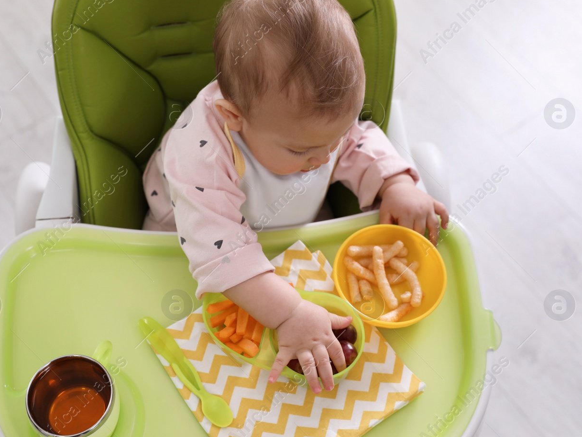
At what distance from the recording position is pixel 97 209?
91 centimetres

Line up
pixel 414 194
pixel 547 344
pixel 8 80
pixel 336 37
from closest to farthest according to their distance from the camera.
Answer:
pixel 336 37 < pixel 414 194 < pixel 547 344 < pixel 8 80

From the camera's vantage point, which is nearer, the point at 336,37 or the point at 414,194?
the point at 336,37

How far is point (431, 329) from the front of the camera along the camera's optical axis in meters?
0.79

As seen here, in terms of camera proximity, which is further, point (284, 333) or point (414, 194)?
point (414, 194)

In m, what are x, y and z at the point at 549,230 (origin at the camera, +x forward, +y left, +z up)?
(1.60, -0.72, -0.03)

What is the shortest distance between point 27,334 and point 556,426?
1.21m

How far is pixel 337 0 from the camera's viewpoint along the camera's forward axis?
84cm

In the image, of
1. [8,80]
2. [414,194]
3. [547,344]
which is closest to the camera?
[414,194]

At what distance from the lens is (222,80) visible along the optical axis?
28.3 inches

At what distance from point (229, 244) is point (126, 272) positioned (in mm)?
168

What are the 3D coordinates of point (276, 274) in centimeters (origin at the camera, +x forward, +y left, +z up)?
(80, 2, -8)

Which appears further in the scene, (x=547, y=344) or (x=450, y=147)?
(x=450, y=147)

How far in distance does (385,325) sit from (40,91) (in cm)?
144

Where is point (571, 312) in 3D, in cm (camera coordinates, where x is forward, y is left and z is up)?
(149, -73, -24)

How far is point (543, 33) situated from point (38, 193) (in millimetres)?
1738

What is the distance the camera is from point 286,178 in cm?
87

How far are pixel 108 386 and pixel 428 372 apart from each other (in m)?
0.41

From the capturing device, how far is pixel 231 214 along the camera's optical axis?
782 millimetres

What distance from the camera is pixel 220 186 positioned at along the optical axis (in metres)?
0.78

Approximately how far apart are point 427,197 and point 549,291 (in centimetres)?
83

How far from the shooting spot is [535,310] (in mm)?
1491

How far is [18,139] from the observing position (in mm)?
1637
